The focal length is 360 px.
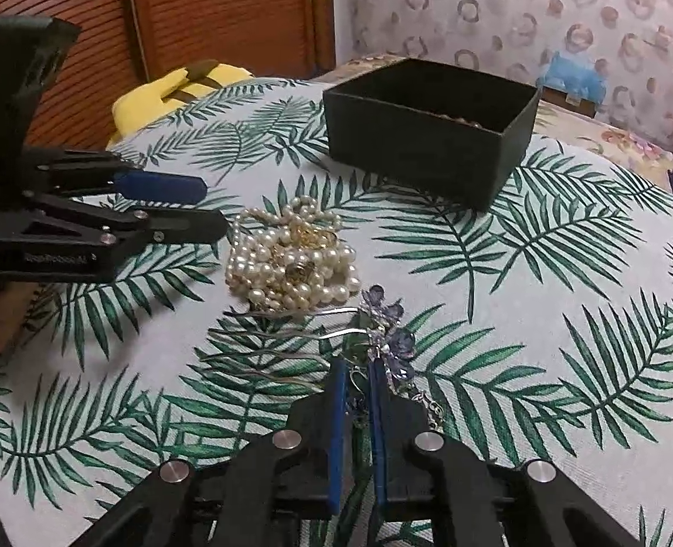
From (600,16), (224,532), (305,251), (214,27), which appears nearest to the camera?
(224,532)

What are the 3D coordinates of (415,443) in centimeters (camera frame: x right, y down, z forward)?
(1.8, 3.9, 7.6)

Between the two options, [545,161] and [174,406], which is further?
[545,161]

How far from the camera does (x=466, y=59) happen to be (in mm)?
1734

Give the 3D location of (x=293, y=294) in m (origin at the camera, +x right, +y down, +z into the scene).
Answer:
(-0.019, 0.009, 0.163)

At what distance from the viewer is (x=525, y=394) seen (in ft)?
0.433

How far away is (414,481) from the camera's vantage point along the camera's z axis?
6.9cm

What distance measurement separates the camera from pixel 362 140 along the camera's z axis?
23.6 centimetres

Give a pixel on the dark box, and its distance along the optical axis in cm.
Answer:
(434, 132), 19.6 cm

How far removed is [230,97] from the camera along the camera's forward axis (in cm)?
41.6

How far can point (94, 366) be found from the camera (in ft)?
0.517

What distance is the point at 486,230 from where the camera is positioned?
0.202 metres

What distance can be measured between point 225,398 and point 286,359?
3.3cm

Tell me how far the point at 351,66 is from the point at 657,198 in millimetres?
1317

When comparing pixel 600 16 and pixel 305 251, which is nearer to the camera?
pixel 305 251

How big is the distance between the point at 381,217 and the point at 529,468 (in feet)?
0.567

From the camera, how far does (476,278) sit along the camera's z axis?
0.178 m

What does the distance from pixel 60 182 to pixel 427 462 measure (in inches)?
8.58
